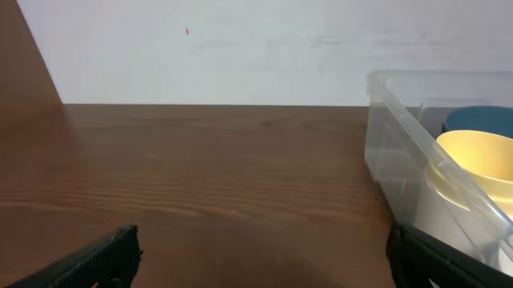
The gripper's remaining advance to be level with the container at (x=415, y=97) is 11.7 inches.
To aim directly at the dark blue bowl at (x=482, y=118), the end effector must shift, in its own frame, down.
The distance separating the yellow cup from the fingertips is 9.9 inches.
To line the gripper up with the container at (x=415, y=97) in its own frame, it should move 9.0 inches to the right and 1.2 inches down.
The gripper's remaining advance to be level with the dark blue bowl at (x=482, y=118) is 10.4 inches.
